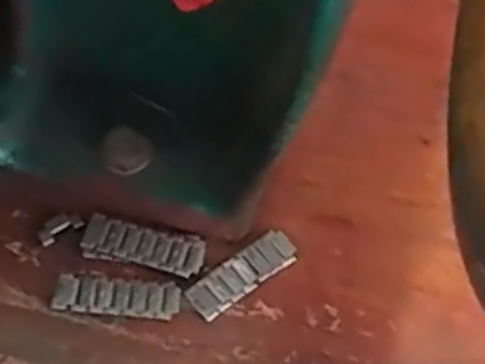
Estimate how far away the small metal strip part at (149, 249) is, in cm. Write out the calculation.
Endpoints: (83, 233), (203, 260)
Actual span ≈ 5.5 cm
Apparent span = √((203 − 83)² + (260 − 233)²) = 123 px
Focal length ≈ 850 px
Depth = focal length × actual span / apparent span = 850 × 5.5 / 123 = 38.0 cm
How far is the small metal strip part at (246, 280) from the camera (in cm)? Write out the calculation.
Endpoints: (193, 308), (290, 240)
Actual span ≈ 5.3 cm
Apparent span = √((290 − 193)² + (308 − 240)²) = 118 px
Depth = focal length × actual span / apparent span = 850 × 5.3 / 118 = 38.2 cm
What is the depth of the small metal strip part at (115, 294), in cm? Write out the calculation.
Endpoints: (53, 290), (181, 303)
Actual span ≈ 5.6 cm
Apparent span = √((181 − 53)² + (303 − 290)²) = 129 px
Depth = focal length × actual span / apparent span = 850 × 5.6 / 129 = 36.9 cm
